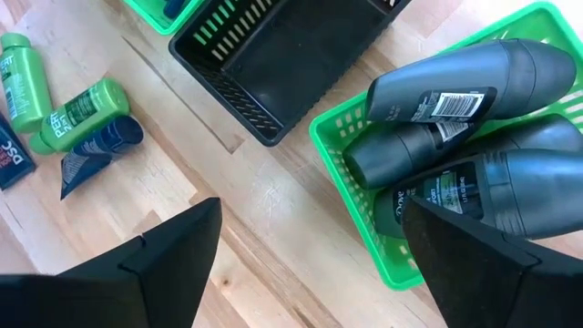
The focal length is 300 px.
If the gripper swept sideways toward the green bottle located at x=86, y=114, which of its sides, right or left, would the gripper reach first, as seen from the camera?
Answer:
right
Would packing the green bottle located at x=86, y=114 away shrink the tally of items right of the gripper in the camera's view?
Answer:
no
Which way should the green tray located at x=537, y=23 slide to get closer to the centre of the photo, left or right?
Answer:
left
